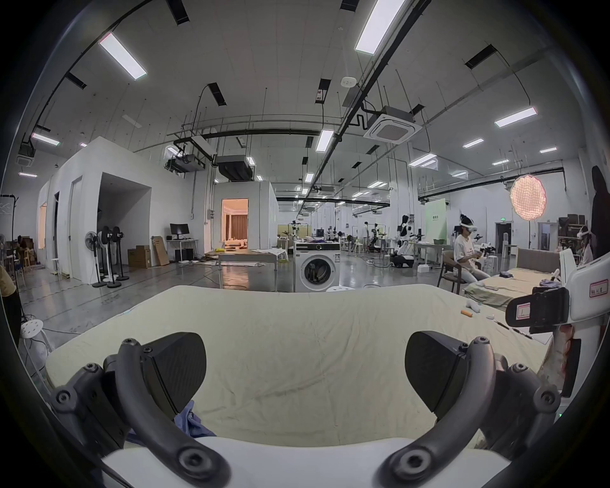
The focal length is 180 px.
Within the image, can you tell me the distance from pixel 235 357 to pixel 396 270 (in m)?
4.89

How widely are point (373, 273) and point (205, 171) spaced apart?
6.86 metres

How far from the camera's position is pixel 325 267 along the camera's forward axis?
241.0 centimetres

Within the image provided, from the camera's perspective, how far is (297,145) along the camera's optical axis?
786.8 centimetres

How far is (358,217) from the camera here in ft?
29.21

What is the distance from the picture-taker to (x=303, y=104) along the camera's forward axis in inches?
190.51

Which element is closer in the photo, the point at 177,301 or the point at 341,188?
the point at 177,301

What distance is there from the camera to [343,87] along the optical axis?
3.98 m

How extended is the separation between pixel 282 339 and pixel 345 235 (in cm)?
850.6

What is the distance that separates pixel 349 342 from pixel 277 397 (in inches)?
13.55

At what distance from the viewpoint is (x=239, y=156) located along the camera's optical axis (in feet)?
17.52

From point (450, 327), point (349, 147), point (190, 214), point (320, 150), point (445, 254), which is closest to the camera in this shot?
point (450, 327)

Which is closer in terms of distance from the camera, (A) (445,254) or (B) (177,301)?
(B) (177,301)

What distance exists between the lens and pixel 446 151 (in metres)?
6.39

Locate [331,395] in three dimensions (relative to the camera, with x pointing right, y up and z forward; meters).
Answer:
(0.064, -0.377, 0.344)

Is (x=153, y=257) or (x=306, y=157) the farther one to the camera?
(x=306, y=157)

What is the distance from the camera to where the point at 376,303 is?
959mm

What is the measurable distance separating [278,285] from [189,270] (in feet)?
8.59

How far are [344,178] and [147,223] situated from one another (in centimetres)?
959.3

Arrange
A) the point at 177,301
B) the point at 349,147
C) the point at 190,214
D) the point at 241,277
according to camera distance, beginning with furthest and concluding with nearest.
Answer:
the point at 349,147 > the point at 190,214 > the point at 241,277 > the point at 177,301

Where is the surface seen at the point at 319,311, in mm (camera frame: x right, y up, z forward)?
(72, -343, 872)

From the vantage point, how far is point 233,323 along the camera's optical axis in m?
0.69

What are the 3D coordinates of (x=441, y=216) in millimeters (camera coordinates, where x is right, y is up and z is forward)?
(4174, 868, 4483)
